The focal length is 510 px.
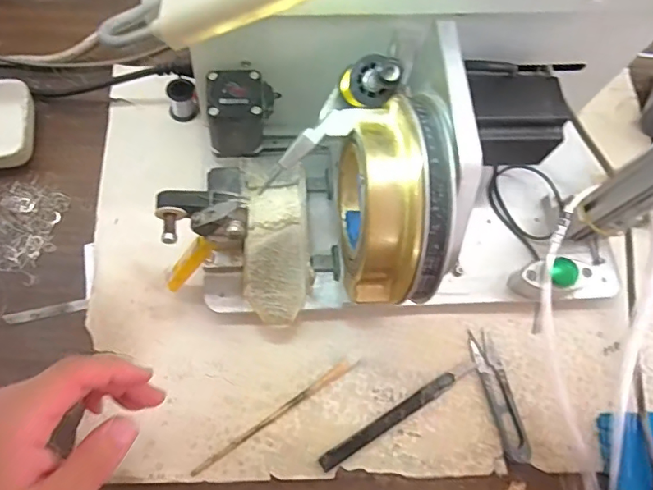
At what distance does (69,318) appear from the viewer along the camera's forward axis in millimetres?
412

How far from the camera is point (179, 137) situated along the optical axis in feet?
1.59

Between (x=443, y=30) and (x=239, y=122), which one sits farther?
(x=239, y=122)

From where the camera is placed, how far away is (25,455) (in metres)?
0.25

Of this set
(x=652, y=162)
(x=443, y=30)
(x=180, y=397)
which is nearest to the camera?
(x=443, y=30)

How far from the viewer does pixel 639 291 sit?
17.63 inches

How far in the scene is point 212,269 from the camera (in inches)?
16.25

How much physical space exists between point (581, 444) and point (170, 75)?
1.558 ft

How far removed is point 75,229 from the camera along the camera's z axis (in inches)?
17.35

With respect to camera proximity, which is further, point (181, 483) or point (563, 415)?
point (563, 415)

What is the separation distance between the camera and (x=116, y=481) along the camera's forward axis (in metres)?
0.37

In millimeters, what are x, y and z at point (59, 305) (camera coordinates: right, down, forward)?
(-230, 52, 416)

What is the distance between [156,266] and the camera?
16.86 inches

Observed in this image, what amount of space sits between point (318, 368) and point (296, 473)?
0.08 meters

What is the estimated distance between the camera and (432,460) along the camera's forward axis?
1.343 feet

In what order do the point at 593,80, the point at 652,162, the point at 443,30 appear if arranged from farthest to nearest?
the point at 593,80 → the point at 652,162 → the point at 443,30

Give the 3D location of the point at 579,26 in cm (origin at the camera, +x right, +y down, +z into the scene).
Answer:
(19.2, -16.8, 41.4)

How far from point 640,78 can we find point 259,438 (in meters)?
0.52

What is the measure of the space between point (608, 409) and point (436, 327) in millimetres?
147

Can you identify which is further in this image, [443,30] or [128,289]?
[128,289]

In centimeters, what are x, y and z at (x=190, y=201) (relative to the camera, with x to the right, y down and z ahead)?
(-8.9, -2.8, 32.5)

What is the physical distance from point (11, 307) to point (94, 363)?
0.20m

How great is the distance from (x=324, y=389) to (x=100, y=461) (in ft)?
0.63
